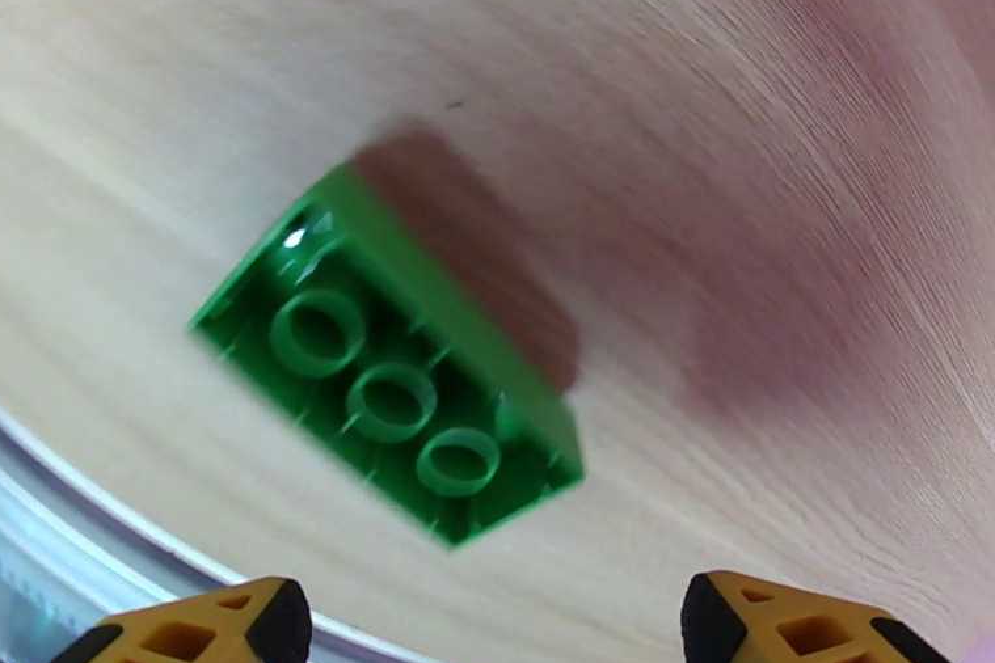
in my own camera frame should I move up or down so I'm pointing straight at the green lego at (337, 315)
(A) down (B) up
B
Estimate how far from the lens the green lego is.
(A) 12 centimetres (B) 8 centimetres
B
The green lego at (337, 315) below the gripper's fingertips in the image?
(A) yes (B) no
B
